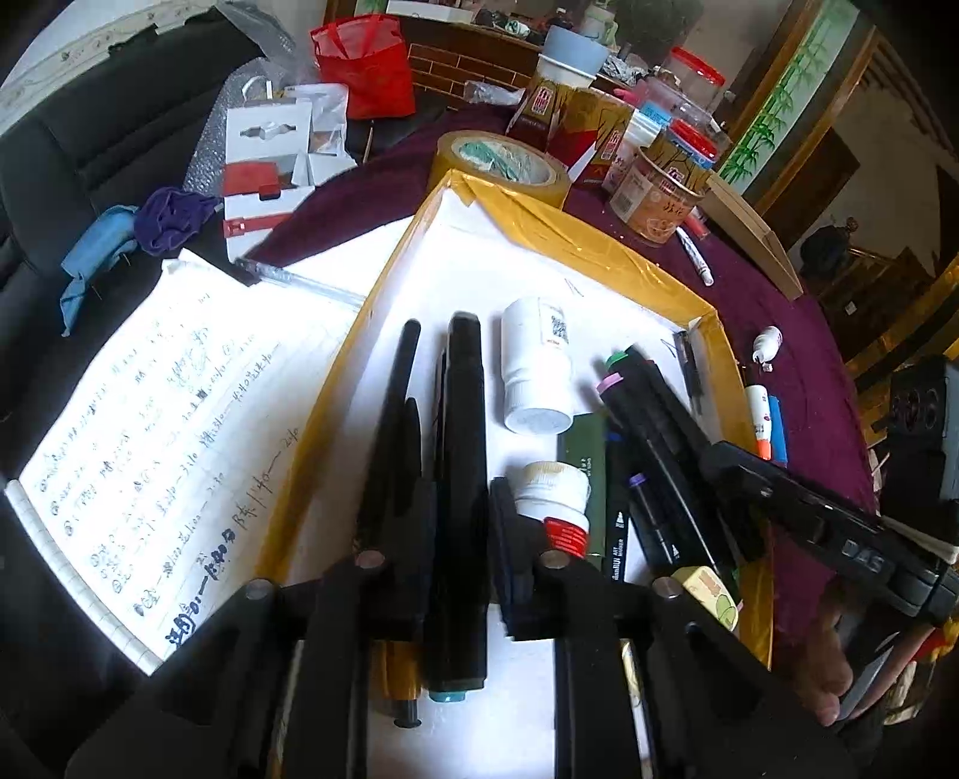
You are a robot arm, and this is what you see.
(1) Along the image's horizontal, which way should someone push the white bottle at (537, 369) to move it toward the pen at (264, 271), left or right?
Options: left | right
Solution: left
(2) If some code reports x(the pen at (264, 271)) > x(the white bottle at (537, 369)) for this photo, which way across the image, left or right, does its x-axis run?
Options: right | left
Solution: left
